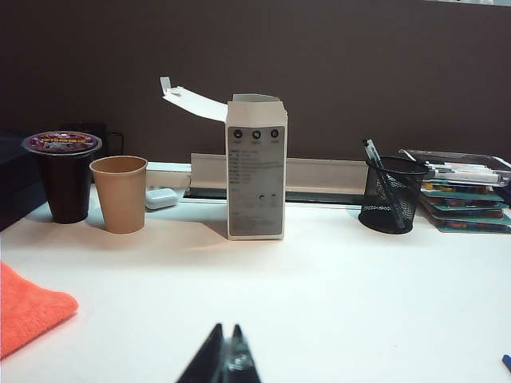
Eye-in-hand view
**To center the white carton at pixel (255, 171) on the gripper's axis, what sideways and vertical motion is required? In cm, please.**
It's 0.3 centimeters to the left and 12.3 centimeters down.

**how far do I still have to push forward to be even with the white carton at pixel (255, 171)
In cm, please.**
The white carton is 35.8 centimeters ahead.

